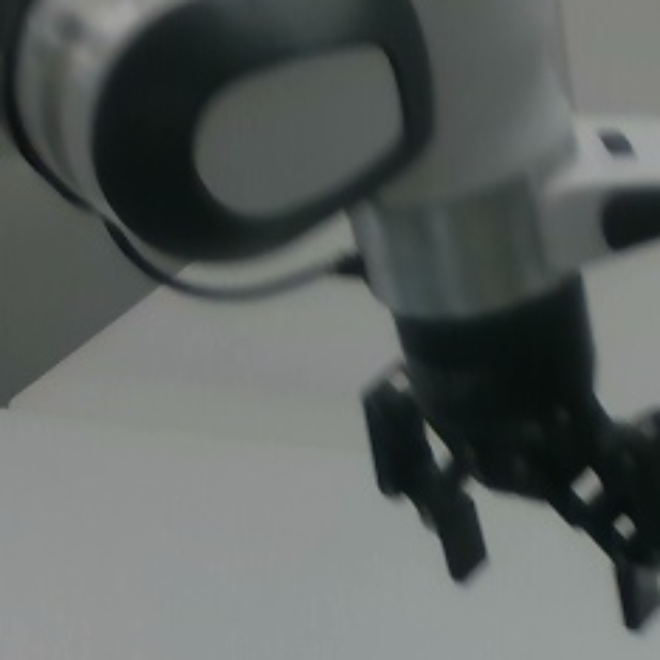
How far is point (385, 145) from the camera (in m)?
0.542
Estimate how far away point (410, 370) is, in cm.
65.9
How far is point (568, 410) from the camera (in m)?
0.654
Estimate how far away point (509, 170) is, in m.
0.588
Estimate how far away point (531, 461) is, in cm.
67.4
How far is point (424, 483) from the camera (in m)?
0.747
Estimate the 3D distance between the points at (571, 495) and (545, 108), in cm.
15.8
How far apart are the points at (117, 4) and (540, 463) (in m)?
0.247
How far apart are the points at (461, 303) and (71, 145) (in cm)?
15.1
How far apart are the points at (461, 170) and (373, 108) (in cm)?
5.5
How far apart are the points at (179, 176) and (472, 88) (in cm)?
10.9
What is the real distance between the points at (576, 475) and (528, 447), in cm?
2.2
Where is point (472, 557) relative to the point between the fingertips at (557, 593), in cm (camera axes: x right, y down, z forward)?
-3.6, -1.6, 2.0
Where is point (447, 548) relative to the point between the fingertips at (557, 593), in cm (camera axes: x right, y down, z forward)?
-4.8, -2.0, 0.8
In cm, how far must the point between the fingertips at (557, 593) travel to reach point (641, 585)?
5.8
